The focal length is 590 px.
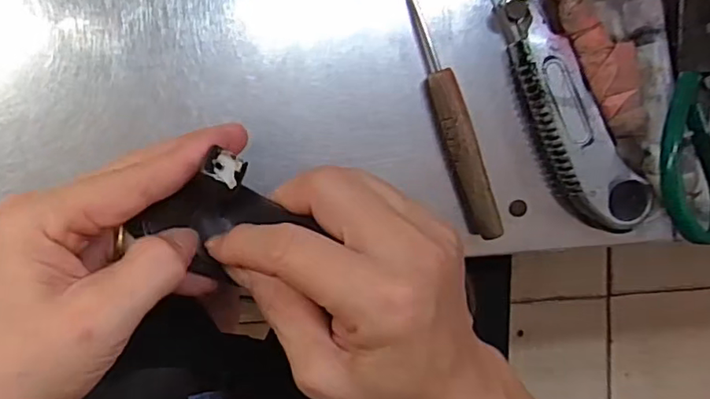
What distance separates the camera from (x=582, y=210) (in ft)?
1.226

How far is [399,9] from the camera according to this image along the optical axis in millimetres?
350

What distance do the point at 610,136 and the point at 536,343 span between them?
103.7 centimetres

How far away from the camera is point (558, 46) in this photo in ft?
1.171

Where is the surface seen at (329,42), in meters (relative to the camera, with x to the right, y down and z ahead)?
(-0.017, -0.089, 0.342)

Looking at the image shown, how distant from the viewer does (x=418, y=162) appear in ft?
1.202

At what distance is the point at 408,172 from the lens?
1.199 feet

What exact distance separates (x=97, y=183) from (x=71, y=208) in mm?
14

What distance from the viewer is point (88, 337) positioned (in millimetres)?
193

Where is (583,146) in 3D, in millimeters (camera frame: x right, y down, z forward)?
(128, -30, 362)

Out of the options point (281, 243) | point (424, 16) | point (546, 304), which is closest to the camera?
point (281, 243)

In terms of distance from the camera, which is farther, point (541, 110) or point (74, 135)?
point (541, 110)

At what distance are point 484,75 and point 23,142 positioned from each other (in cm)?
27.0

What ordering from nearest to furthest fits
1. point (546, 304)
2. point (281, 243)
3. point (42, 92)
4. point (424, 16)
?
point (281, 243)
point (42, 92)
point (424, 16)
point (546, 304)

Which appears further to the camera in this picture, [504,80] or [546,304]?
[546,304]

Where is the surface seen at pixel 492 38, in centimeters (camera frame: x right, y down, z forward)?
(7.8, -9.4, 36.6)

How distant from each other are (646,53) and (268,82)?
216 mm

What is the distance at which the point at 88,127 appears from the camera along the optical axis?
1.036 ft

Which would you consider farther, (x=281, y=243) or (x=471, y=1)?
(x=471, y=1)

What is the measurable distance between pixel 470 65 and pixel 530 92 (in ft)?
0.123

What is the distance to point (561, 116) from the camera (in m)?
0.360

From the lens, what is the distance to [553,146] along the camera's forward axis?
36.6 cm

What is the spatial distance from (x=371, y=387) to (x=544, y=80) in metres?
0.218
